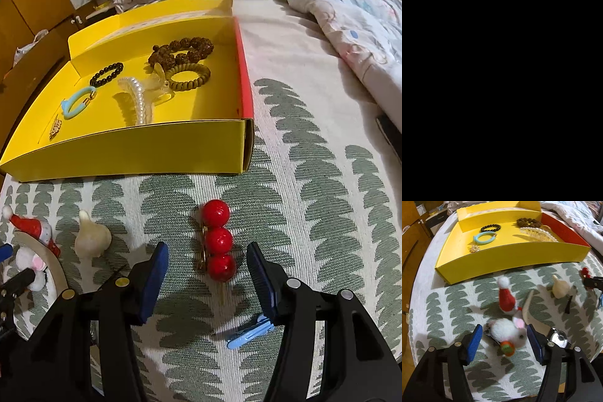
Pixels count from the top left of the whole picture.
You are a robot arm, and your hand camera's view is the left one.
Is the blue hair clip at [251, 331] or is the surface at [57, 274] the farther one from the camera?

the surface at [57, 274]

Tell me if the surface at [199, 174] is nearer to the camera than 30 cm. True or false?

true

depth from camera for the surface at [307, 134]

15.0 cm

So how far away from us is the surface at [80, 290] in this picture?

15.0 cm

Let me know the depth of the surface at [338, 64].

18.3 cm

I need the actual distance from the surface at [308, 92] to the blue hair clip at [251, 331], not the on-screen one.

24.6 cm

